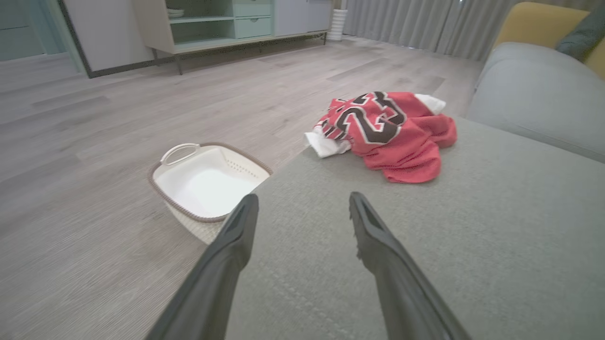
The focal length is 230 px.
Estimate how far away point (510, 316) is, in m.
0.162
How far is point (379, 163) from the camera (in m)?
0.270
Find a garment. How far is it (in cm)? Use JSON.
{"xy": [388, 129], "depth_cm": 26.0}
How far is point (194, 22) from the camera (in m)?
1.719
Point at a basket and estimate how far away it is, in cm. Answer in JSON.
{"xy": [208, 182], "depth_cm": 66.3}
